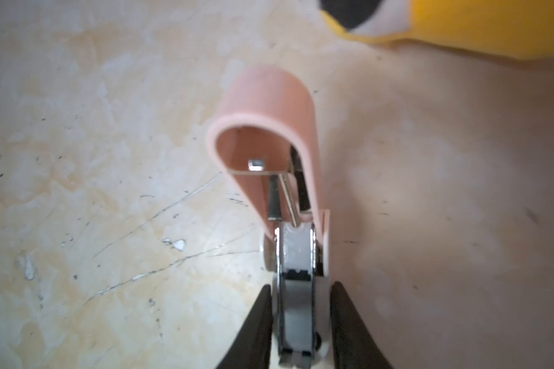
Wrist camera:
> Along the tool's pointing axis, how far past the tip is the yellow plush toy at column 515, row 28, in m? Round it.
Something like 0.01 m.
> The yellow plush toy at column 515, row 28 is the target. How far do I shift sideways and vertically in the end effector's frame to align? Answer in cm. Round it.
The gripper should go 6 cm to the right and 10 cm up.
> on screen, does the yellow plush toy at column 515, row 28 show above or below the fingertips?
In the picture, the yellow plush toy at column 515, row 28 is above the fingertips.
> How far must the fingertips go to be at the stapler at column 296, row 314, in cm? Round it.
1 cm in a straight line.
